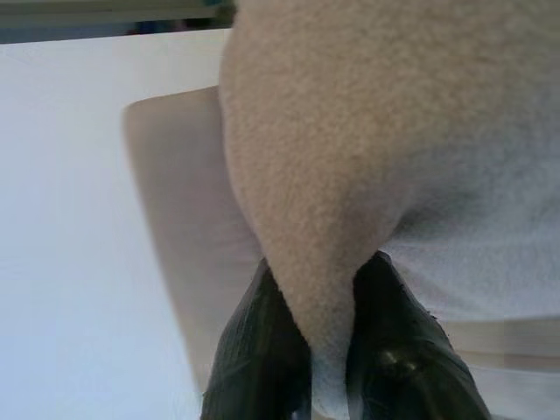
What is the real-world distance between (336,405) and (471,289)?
0.205 ft

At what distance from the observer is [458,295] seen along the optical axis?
0.11 metres

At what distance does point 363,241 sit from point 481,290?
0.224 ft

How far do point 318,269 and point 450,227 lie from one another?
0.101 feet

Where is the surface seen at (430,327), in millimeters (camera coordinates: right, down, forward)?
(26, 19, 60)

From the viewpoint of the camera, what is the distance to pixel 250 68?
0.06 metres

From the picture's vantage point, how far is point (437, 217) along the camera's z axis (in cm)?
6.9

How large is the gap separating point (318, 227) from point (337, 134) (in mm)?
15

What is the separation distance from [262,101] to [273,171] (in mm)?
13

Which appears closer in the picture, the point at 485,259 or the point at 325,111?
the point at 325,111

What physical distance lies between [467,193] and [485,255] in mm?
39

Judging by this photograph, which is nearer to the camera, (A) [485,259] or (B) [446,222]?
(B) [446,222]

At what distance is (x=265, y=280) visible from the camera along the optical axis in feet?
0.20

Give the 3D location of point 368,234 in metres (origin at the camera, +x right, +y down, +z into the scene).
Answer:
(0.015, 0.003, 0.062)

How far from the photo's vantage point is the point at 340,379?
64mm

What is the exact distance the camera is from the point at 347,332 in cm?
6.1

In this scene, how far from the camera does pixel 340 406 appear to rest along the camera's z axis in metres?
0.07

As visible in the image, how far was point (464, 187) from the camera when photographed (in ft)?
0.20

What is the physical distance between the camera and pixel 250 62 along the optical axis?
0.211ft

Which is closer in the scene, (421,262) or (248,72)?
(248,72)

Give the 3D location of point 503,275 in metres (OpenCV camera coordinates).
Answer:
(0.070, 0.019, 0.111)
